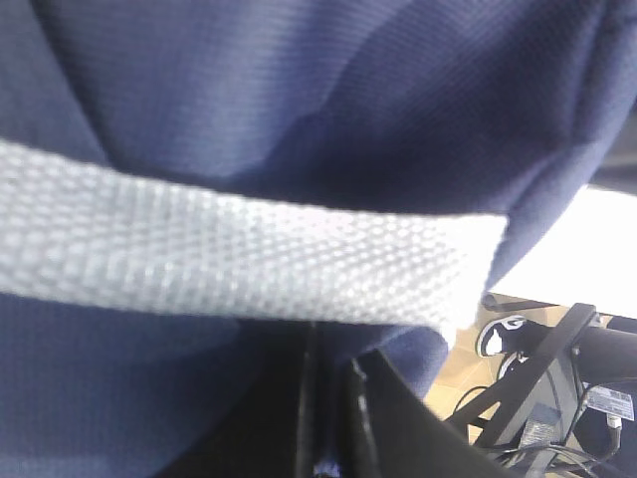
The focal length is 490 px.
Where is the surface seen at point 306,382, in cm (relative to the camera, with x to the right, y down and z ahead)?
(-0.2, 2.8, 8.6)

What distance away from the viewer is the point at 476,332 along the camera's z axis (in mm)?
1917

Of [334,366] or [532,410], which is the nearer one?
[334,366]

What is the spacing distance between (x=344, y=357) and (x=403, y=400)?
17mm

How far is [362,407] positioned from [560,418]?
0.635 m

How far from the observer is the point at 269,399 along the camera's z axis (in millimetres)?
80

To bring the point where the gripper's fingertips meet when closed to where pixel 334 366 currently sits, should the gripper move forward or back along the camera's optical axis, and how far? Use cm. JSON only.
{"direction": "back", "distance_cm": 2.8}

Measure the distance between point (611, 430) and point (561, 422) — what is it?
81 millimetres

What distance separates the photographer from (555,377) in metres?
0.582

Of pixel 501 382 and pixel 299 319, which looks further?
pixel 501 382

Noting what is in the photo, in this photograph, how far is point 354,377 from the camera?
0.287ft

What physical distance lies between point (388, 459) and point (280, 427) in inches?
0.66

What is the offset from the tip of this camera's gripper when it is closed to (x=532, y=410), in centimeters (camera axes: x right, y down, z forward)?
(25.0, 19.0, 46.2)

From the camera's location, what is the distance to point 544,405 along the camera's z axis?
23.12 inches

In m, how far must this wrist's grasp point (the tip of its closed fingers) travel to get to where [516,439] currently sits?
0.566

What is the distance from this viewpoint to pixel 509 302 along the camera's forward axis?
1.935 meters

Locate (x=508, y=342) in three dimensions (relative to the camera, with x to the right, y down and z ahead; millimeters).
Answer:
(771, 486, 2008)

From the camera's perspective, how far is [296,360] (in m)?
0.092

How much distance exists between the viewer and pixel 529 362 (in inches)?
23.10

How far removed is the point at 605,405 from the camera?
589mm

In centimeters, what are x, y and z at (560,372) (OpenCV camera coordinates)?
(28.6, 17.7, 58.3)

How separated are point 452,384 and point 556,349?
1360 mm

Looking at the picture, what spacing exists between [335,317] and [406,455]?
1.15 inches

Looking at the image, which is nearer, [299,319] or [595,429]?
[299,319]
